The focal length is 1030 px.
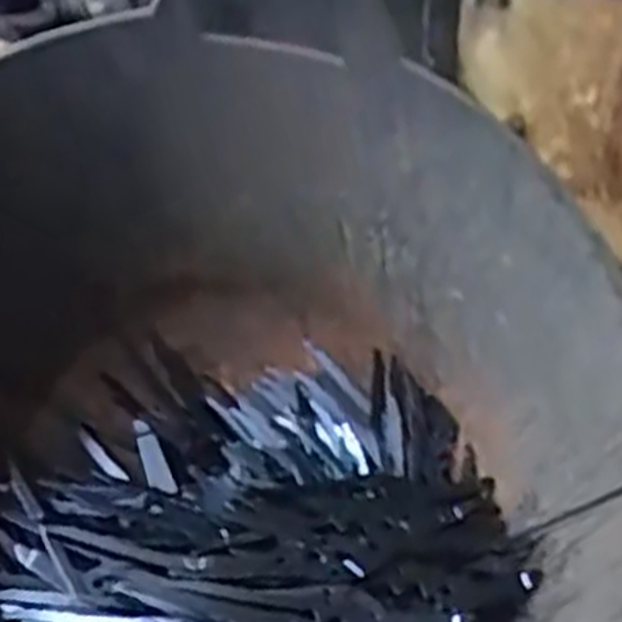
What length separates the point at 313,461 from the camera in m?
0.621

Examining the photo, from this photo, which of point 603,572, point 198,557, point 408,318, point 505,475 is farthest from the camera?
point 408,318

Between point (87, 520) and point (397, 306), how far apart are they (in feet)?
0.780

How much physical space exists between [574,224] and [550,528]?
0.159 m

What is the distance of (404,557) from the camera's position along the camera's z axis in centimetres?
53.4

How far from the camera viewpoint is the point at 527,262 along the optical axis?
1.863ft

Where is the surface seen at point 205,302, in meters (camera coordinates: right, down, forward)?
(-0.074, -0.006, 0.720)

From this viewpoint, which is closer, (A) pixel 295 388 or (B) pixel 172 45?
(B) pixel 172 45

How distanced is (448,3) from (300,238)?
0.185 meters

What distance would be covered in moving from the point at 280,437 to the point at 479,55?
0.298 m

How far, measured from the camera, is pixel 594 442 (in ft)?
1.692

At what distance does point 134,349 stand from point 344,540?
0.223 metres

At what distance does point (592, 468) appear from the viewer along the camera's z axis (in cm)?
51.2

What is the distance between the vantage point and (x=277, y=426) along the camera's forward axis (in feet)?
2.170

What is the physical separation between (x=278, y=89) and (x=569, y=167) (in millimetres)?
197

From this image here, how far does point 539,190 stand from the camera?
0.538 metres

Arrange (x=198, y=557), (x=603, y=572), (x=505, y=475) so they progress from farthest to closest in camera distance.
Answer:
(x=505, y=475) → (x=198, y=557) → (x=603, y=572)

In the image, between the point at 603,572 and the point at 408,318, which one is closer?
the point at 603,572

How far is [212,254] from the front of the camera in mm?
710

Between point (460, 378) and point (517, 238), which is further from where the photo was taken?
point (460, 378)

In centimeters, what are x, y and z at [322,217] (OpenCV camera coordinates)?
(0.7, -5.9, 66.5)

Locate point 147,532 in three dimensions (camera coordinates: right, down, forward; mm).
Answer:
(-93, 126, 576)

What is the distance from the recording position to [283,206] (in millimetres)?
681
